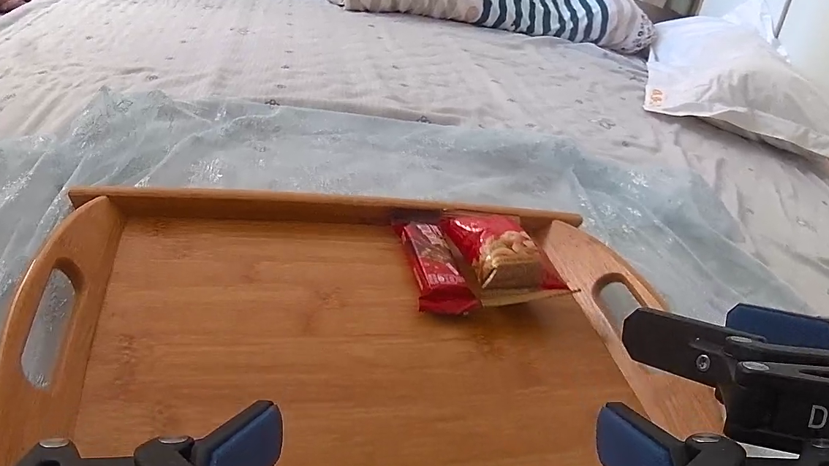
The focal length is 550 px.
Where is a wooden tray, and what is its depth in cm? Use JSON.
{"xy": [432, 433], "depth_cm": 24.9}
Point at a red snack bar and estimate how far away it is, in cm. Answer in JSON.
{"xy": [444, 291], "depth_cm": 31.4}
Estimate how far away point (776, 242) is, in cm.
58.3
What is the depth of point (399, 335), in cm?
29.4
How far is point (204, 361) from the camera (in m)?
0.245
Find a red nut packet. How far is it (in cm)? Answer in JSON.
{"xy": [513, 272], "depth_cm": 32.0}
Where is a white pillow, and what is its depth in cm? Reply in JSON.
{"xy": [712, 67], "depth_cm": 93.9}
